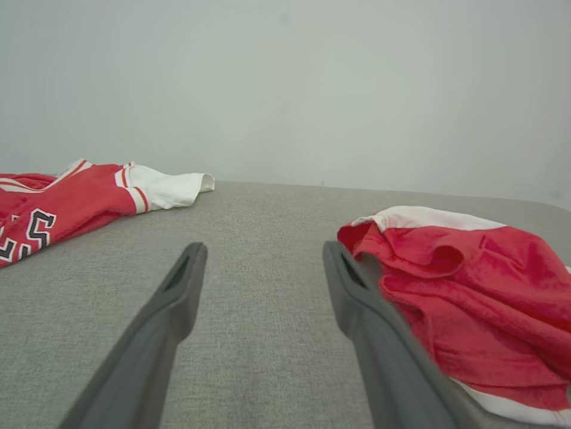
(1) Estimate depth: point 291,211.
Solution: Around 364 millimeters.
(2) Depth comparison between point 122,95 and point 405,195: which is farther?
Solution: Point 122,95.
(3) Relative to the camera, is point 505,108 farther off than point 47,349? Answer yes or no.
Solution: Yes.
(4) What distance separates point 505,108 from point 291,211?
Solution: Around 691 millimeters.
